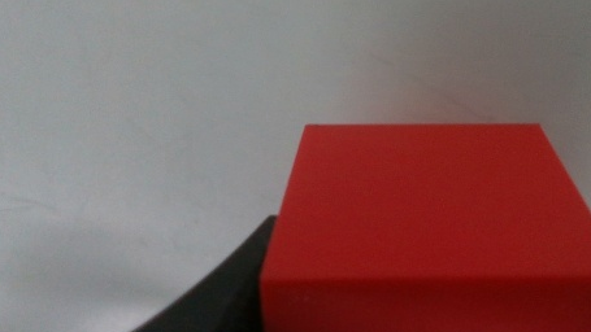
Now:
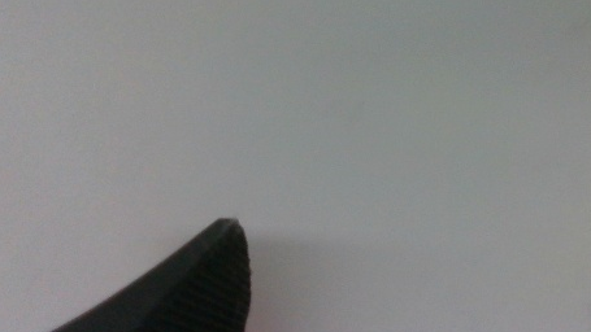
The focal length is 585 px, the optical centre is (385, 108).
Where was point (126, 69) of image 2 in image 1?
out of view
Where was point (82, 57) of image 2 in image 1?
out of view
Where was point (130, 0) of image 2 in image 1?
out of view
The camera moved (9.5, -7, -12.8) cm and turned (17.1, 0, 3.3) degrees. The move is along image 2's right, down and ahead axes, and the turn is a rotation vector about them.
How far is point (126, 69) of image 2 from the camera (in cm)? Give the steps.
Match in image 1: out of view, so can't triangulate
Depth ≈ 27.0 cm
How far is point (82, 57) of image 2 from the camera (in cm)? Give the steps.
Match in image 1: out of view, so can't triangulate
Depth ≈ 27.2 cm
